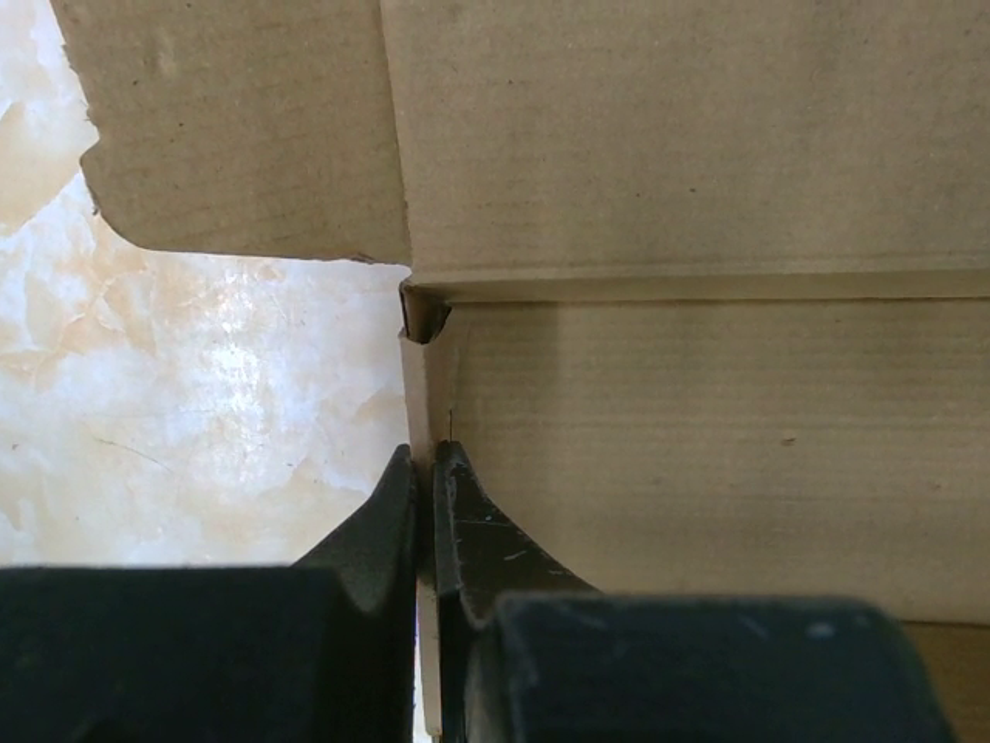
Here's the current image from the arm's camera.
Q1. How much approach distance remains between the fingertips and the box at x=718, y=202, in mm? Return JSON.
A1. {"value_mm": 16}

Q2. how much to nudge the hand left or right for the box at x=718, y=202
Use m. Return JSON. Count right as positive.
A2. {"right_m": 0.050}

